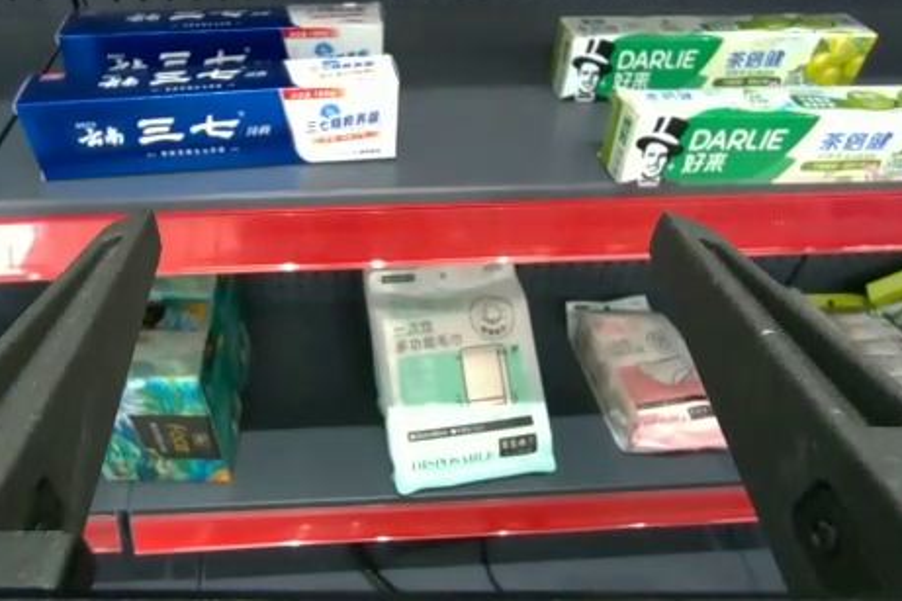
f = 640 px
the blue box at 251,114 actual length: 0.226 m.
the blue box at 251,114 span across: 0.063 m.
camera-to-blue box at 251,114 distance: 0.394 m.
